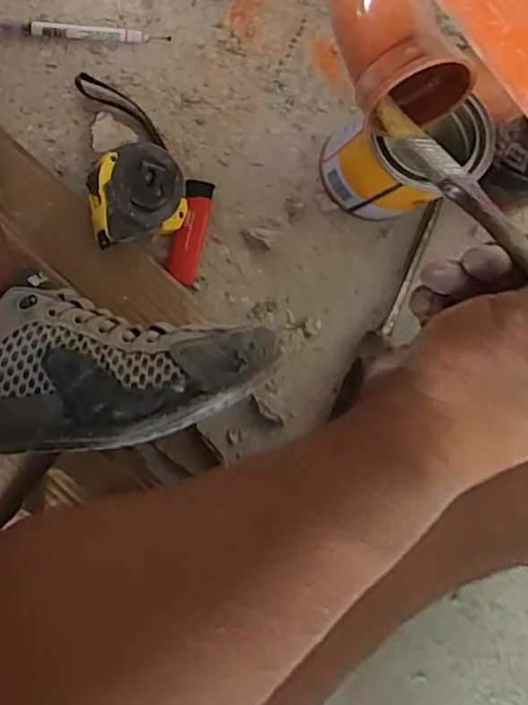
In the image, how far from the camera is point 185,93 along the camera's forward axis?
0.466 meters

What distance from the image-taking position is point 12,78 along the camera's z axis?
17.04 inches

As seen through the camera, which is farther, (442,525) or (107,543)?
(442,525)

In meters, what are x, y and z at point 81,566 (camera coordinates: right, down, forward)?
(-0.070, 0.075, 0.248)

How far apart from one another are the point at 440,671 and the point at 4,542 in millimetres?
353

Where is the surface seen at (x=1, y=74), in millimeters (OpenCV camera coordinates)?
(-211, -220, 430)

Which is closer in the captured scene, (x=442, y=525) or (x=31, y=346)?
(x=31, y=346)

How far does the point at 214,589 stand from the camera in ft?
0.789

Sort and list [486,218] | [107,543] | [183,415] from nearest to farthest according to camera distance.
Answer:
[107,543], [486,218], [183,415]

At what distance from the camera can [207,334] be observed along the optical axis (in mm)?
382

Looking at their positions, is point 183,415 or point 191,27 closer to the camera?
point 183,415

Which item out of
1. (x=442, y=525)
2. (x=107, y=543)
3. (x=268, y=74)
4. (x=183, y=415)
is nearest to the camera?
(x=107, y=543)

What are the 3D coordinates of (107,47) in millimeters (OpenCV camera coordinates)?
(-126, -249, 450)

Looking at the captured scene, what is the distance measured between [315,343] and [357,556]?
25.4 cm

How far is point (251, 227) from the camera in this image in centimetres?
48.0

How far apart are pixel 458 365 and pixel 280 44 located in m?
0.338

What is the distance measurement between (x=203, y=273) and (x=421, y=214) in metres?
0.179

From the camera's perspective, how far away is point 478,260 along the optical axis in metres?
0.307

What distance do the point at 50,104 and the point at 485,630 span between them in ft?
1.597

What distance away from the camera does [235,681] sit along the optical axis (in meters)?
0.244

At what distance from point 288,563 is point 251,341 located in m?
0.151

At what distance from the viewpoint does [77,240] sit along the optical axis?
0.441 metres

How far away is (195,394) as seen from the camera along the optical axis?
0.365 meters
